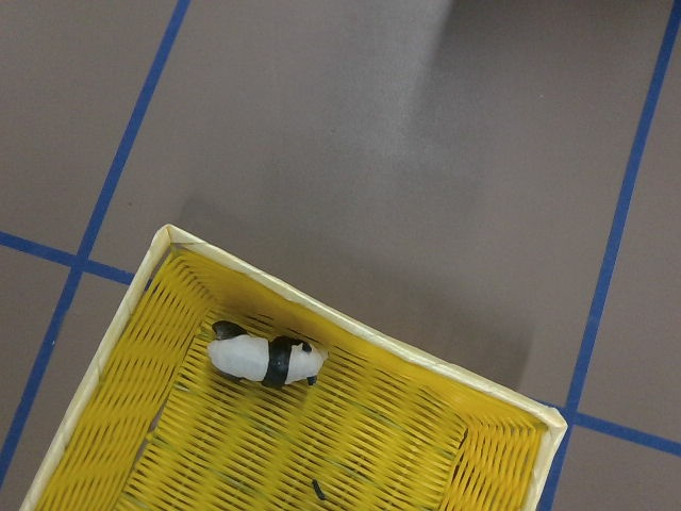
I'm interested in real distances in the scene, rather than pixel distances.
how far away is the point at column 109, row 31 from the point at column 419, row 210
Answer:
roughly 300 mm
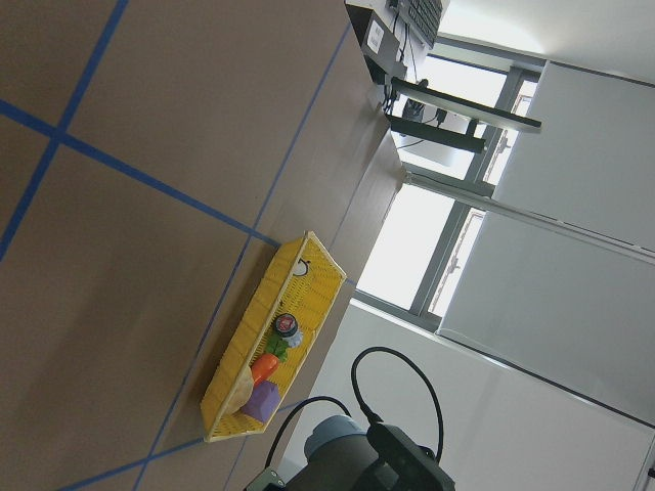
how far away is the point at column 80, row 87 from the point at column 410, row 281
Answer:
roughly 2677 mm
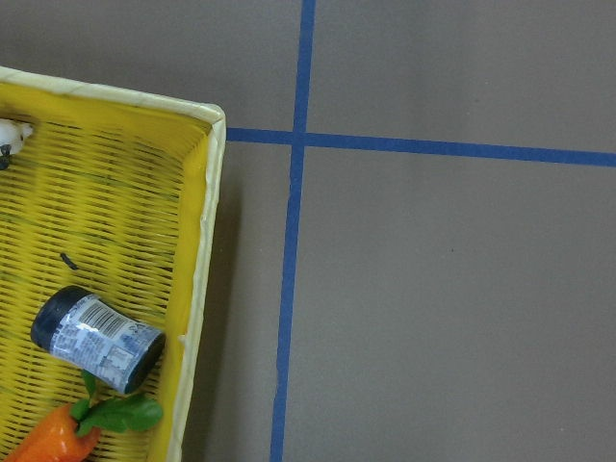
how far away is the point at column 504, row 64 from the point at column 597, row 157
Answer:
roughly 102 mm
